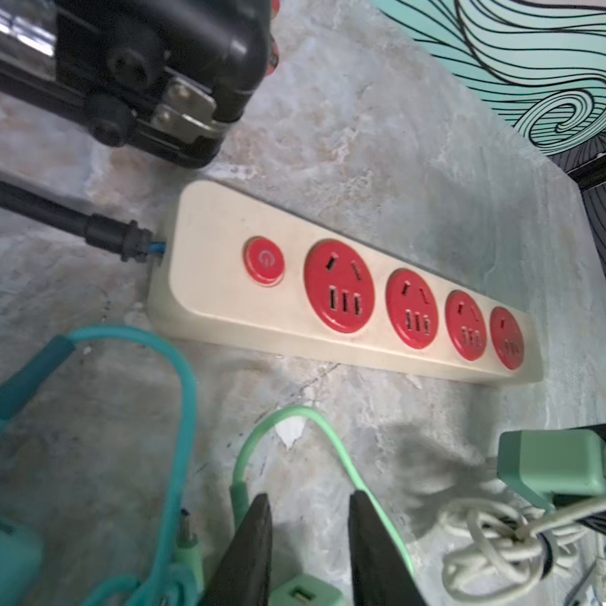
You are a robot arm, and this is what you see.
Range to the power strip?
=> 5.5 in.
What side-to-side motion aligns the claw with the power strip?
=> 0.4 in to the right.
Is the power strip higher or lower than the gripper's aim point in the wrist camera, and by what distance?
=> 1.3 in up.
